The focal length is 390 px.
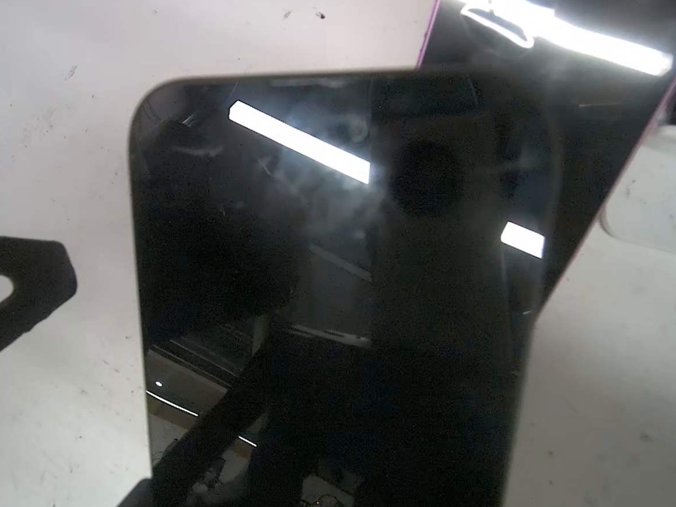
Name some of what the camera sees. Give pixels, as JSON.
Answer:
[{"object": "phone", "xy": [340, 294]}]

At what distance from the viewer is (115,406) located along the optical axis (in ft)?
0.599

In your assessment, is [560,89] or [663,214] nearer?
[560,89]

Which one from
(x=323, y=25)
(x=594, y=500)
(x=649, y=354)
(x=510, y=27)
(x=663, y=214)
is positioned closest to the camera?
(x=510, y=27)

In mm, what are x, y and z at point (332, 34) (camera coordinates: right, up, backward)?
(-5, 136, -269)

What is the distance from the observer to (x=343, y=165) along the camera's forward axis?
0.204 feet

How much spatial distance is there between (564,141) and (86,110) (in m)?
0.275

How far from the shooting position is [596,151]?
0.429ft

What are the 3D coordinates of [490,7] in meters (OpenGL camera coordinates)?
(0.045, 0.068, -0.124)

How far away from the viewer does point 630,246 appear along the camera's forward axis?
8.33 inches

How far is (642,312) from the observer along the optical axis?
19.9 cm

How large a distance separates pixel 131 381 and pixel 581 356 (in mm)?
220

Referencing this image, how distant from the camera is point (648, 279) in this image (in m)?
0.205

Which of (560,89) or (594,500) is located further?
(594,500)

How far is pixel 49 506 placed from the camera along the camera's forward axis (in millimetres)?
166

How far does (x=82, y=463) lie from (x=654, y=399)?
267mm

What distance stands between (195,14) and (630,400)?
337 millimetres

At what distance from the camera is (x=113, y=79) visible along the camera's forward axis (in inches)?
10.29
